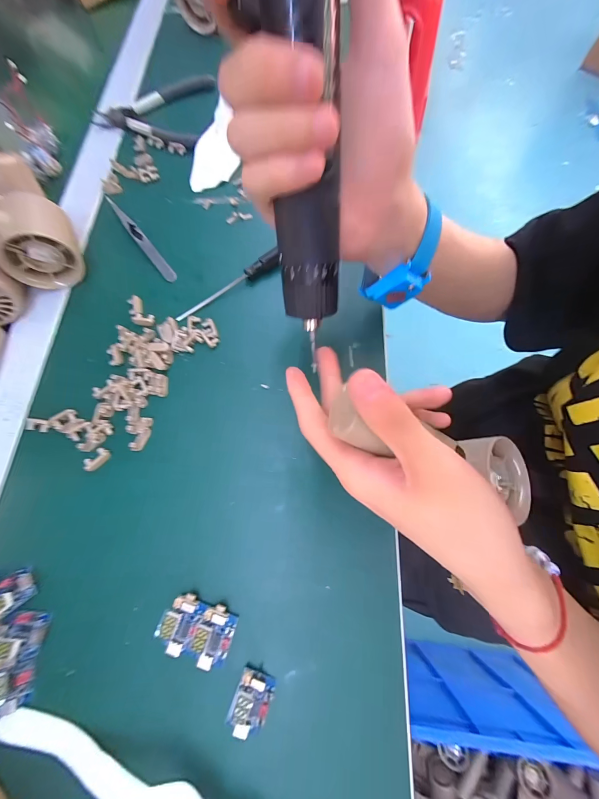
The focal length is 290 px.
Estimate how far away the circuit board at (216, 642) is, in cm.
18.5
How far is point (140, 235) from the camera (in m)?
0.29
